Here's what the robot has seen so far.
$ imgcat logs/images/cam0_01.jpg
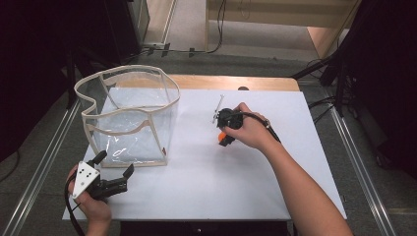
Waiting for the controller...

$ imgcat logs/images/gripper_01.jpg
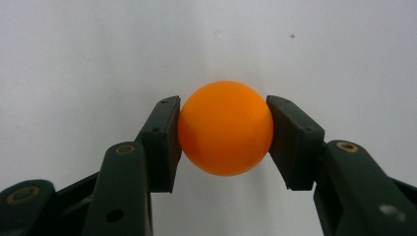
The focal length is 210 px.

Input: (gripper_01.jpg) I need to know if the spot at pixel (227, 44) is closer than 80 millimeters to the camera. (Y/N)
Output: N
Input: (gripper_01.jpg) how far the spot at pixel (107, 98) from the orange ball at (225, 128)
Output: ~89 millimeters
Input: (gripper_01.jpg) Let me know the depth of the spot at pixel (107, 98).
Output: ~135 millimeters
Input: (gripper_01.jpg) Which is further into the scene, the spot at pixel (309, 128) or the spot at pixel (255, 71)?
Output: the spot at pixel (255, 71)
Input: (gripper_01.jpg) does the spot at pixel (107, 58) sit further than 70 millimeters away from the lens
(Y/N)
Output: Y
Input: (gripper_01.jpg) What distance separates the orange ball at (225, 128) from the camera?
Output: ~82 millimeters
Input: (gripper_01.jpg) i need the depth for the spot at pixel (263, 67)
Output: ~129 millimeters
